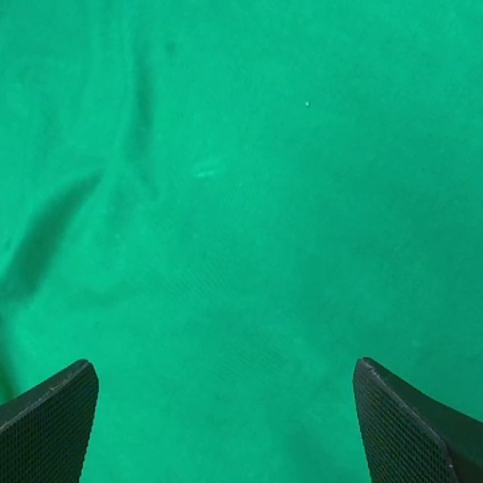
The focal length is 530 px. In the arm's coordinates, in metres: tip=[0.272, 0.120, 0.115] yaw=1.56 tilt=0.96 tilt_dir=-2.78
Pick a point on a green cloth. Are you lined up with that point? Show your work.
Green cloth: pixel (220, 191)
Where the gripper would land, going straight down: (335, 343)
Error right in the image ~ -0.058 m
Error up in the image ~ 0.075 m
Image right, in the arm's axes = (cos(yaw), sin(yaw)) = (cos(1.56), sin(1.56)) = (0.011, 1.000)
Image up, in the arm's axes = (-sin(yaw), cos(yaw)) = (-1.000, 0.011)
Move = error right * image right + error up * image up = -0.058 * (0.011, 1.000) + 0.075 * (-1.000, 0.011) = (-0.076, -0.057) m
Target = tip + move = (0.272, 0.120) + (-0.076, -0.057) = (0.196, 0.063) m
Distance to move = sqrt((-0.076)**2 + (-0.057)**2) = 0.095 m
Lined up (within 0.02 m)? 0.095 >= 0.02, so no
